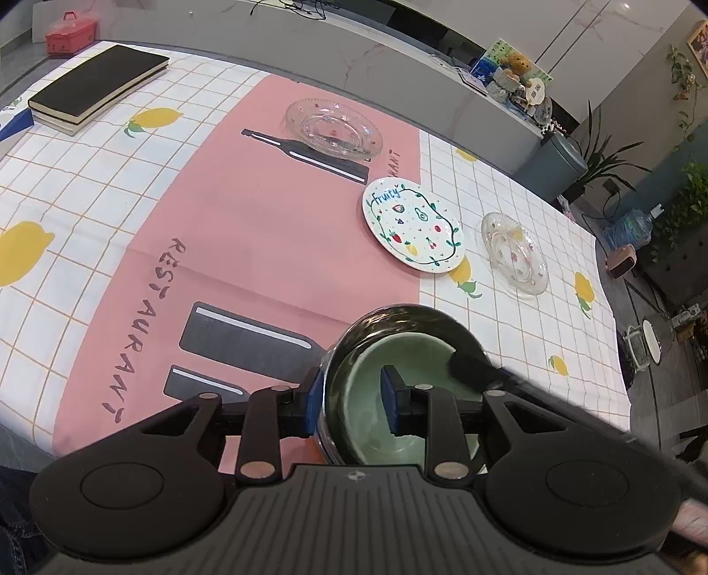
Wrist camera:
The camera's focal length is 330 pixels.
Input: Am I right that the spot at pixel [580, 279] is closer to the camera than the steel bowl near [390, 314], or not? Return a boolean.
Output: false
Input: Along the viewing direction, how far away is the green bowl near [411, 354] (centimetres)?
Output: 19.7
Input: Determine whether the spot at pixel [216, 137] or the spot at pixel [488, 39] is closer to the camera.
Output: spot at pixel [216, 137]
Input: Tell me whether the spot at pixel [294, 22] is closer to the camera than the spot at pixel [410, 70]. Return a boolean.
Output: true
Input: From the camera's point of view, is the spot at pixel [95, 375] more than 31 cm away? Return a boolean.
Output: false
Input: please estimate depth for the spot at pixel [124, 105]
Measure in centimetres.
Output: 31.0
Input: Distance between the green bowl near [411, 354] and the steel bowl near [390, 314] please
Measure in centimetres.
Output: 2.8
